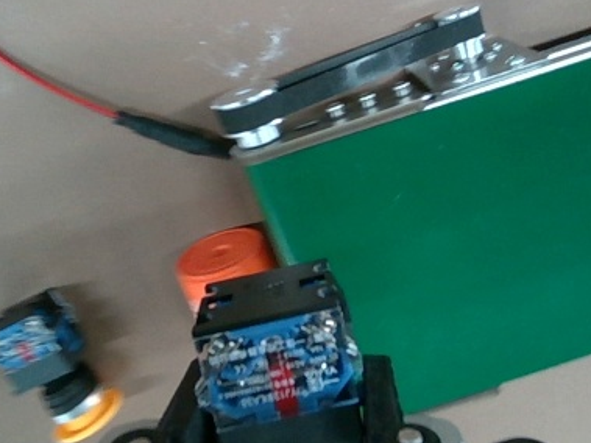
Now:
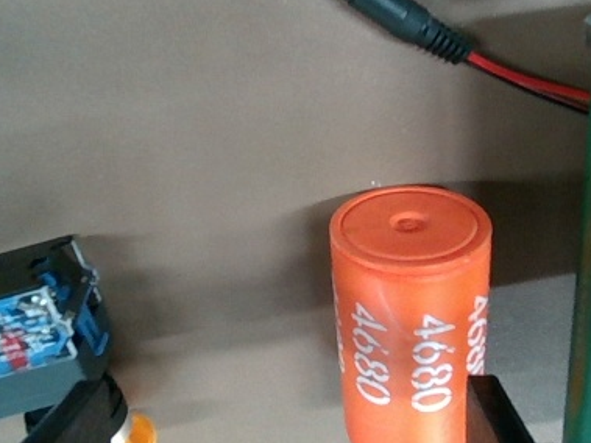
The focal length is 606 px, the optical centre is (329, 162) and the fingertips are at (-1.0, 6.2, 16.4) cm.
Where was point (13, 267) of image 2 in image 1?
[20, 309]
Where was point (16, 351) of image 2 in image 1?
[24, 352]
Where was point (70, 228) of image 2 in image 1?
[51, 284]
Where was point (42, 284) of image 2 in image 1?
[34, 314]
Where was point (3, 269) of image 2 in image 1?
[16, 310]
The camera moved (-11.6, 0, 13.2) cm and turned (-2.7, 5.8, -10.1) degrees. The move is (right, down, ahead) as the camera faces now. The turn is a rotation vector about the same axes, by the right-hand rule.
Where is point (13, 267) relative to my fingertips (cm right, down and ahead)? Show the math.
Same point in image 1: (20, 309)
Lens distortion: small
Without the rotation = (20, 309) rotated by (2.7, -5.8, 10.1) degrees = (-79, 223)
Parallax in x = -79 - 13 = -92 px
Pixels from centre = -79 - 329 = -408 px
Depth = (focal length * move right - pixels from centre * move ahead) / parallax = (606 * (-11.6) - (-408) * 13.2) / (-92) = (-7029.6 - (-5385.6)) / (-92) = -1644 / (-92) = 17.9 cm
Right of the camera = (x - centre x) * depth / focal length = (13 - 329) * 17.9 / 606 = -9.3 cm
Down from the camera = (y - centre y) * depth / focal length = (267 - 162) * 17.9 / 606 = 3.1 cm
From the fingertips = (right, down, depth) - fingertips = (-9.3, 3.1, 17.9) - (-1.0, 6.2, 16.4) = (-8.3, -3.1, 1.5) cm
Is that point where the fingertips would close? no
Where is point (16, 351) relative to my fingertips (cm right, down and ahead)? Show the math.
Same point in image 1: (24, 352)
Lens distortion: small
Without the rotation = (24, 352) rotated by (2.7, -5.8, 10.1) degrees = (-81, 267)
Parallax in x = -81 - 16 = -97 px
Pixels from centre = -81 - 329 = -410 px
Depth = (focal length * move right - pixels from centre * move ahead) / parallax = (606 * (-11.6) - (-410) * 13.2) / (-97) = (-7029.6 - (-5412)) / (-97) = -1617.6 / (-97) = 16.7 cm
Right of the camera = (x - centre x) * depth / focal length = (16 - 329) * 16.7 / 606 = -8.6 cm
Down from the camera = (y - centre y) * depth / focal length = (351 - 162) * 16.7 / 606 = 5.2 cm
From the fingertips = (right, down, depth) - fingertips = (-8.6, 5.2, 16.7) - (-1.0, 6.2, 16.4) = (-7.6, -1.0, 0.3) cm
Is that point where the fingertips would close? no
